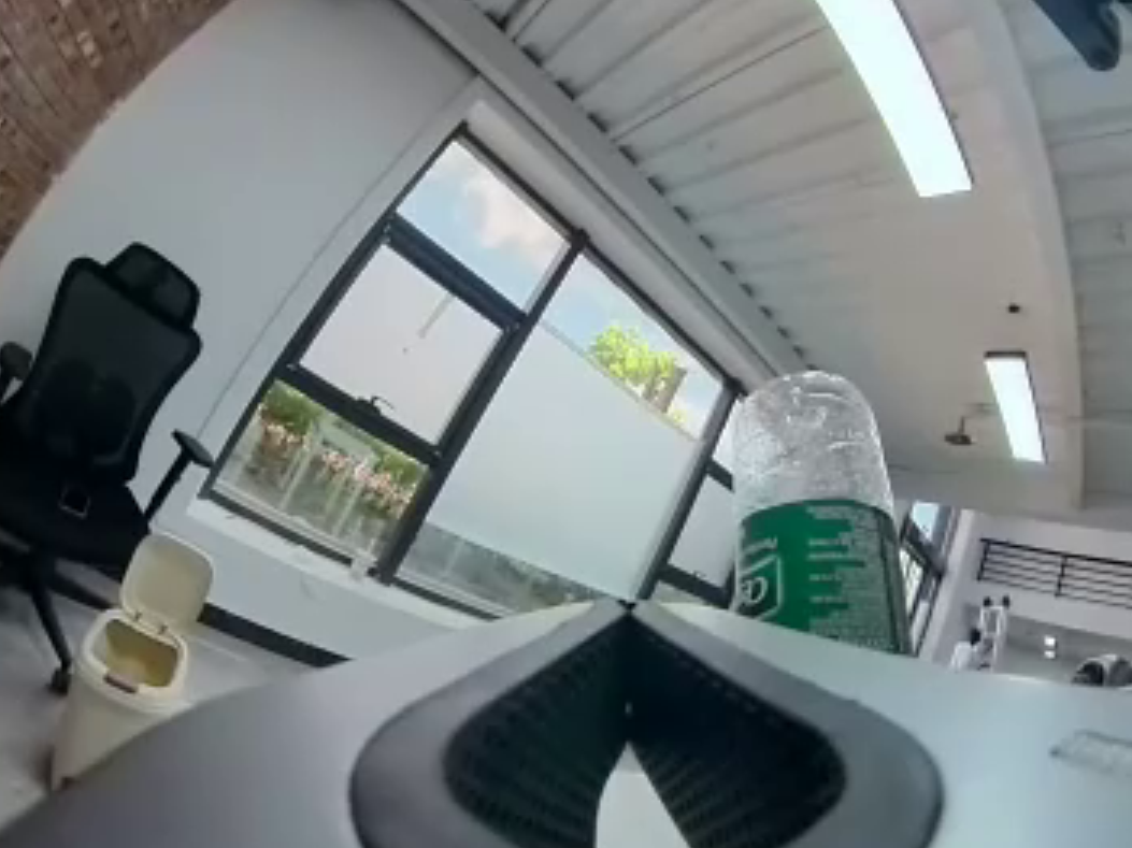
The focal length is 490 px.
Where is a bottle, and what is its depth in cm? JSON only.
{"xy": [817, 507], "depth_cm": 16.3}
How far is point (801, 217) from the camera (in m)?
2.356
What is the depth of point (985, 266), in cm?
200.6
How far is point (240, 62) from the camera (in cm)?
148.3
